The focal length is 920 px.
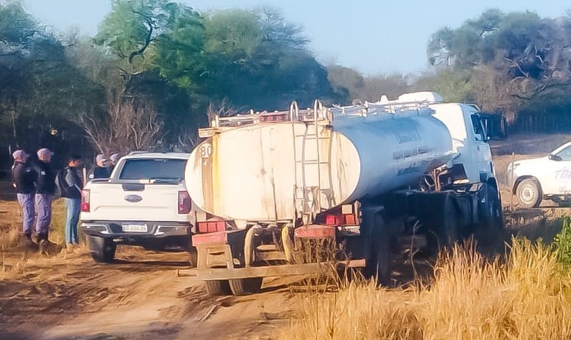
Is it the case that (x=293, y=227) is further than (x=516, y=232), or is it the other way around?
(x=516, y=232)

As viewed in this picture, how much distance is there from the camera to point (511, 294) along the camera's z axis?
775cm

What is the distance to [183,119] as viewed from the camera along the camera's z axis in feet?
112

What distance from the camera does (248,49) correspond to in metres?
40.2

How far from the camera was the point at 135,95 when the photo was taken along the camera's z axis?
33306 mm

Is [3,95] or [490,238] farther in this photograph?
[3,95]

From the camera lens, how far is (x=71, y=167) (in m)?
15.4

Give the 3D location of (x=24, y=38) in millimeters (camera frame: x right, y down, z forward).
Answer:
(-9232, -4653, 32792)

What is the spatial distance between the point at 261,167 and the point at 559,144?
3168cm

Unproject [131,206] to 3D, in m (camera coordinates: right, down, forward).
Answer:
(-2.22, 0.52, 13.30)

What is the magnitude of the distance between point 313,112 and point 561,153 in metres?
12.3

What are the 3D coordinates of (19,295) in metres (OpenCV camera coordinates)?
(-3.24, 1.54, 11.28)

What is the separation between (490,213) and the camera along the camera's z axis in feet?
53.1

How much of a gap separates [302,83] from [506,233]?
88.7 ft

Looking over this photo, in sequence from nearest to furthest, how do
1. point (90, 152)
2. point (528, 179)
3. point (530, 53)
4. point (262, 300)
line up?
point (262, 300)
point (528, 179)
point (90, 152)
point (530, 53)

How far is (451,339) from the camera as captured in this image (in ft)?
23.3

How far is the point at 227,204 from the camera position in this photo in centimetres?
1099

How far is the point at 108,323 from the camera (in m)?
9.78

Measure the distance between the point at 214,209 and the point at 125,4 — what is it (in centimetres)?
2567

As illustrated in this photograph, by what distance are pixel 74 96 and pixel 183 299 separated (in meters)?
22.4

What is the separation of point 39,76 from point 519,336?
27.9 meters

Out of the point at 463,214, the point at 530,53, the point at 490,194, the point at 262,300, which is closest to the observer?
the point at 262,300

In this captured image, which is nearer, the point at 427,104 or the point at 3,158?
the point at 427,104
